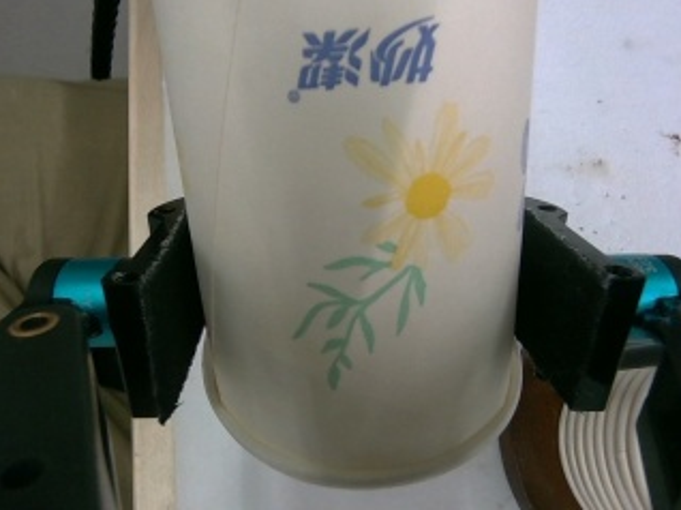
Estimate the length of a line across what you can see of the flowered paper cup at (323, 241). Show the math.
Physical size ~ 6.0 cm
Opposite edges: (193, 241), (521, 241)
Apparent size = 521 - 193 = 328 px
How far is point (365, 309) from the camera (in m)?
0.08
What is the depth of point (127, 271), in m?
0.08
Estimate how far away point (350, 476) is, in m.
0.09
